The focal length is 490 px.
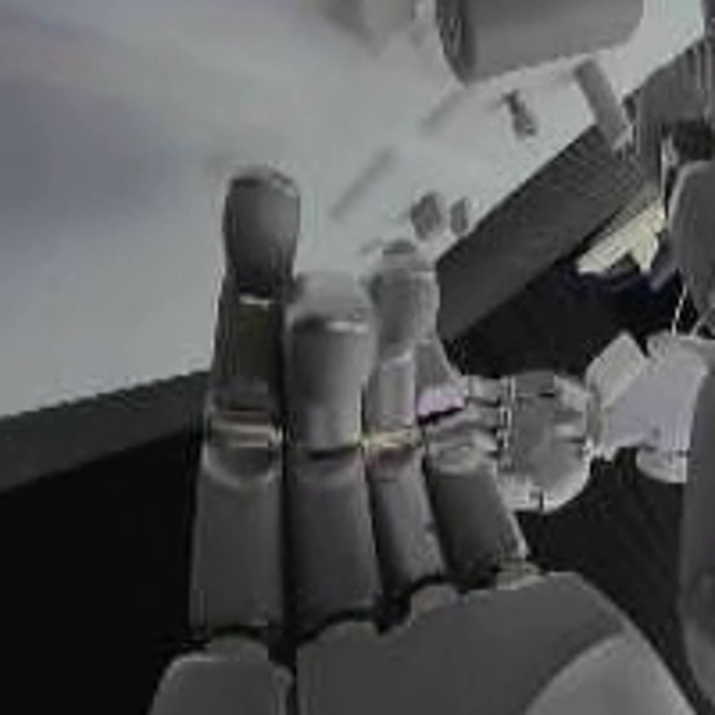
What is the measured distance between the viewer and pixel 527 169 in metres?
0.321

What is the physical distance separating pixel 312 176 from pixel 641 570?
76.94 inches

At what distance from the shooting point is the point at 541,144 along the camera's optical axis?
0.967 feet

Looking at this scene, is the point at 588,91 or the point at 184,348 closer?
the point at 588,91

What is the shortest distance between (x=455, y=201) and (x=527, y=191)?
0.094 m

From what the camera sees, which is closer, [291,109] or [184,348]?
[291,109]

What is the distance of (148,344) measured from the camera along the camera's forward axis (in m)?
0.286

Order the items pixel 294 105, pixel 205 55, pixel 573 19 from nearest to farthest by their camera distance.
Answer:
1. pixel 573 19
2. pixel 205 55
3. pixel 294 105

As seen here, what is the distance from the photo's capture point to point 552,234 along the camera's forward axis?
0.518 meters

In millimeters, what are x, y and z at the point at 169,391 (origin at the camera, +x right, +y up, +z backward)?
(-144, -22, -368)

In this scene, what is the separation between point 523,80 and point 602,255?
1.271m

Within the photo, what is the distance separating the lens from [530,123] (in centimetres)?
21.5

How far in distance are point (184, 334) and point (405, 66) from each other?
0.189m

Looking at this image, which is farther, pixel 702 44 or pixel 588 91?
pixel 702 44

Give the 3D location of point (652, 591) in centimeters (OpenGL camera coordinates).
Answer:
(111.9, -80.1, -160.4)

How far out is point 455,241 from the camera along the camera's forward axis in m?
0.394

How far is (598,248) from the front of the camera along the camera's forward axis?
4.119 ft

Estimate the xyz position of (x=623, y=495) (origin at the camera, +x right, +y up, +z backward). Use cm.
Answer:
(106.9, -48.7, -175.4)

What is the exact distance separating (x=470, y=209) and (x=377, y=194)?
0.101 m

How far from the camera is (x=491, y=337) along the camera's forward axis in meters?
1.563

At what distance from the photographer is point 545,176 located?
0.357 m

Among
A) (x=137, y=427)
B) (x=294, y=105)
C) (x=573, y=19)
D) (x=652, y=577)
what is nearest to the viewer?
(x=573, y=19)

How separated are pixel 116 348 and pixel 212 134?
5.54 inches
